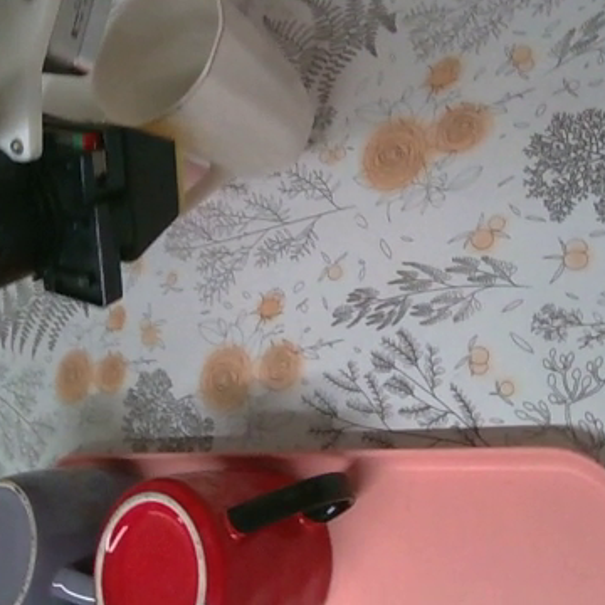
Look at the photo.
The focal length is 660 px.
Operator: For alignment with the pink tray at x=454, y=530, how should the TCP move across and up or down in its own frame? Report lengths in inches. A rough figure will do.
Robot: Aligning the claw with the pink tray at x=454, y=530 in the gripper's own frame takes 3 inches to the right and 8 inches down.
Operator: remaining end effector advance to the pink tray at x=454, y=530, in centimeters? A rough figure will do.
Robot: Depth-wise, along the approach, the pink tray at x=454, y=530 lies in front of the fingers by 14 centimeters.
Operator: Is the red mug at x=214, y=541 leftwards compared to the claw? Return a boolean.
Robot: True
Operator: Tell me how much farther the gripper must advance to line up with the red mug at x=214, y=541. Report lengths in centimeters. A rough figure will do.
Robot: Projected onto the approach axis, the distance from the fingertips to the red mug at x=214, y=541 comes to 12 centimeters.
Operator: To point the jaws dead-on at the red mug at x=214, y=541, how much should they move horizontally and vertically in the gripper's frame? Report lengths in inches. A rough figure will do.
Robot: To line the gripper up with the red mug at x=214, y=541 in its own frame, it should move 1 inch to the left and 7 inches down.
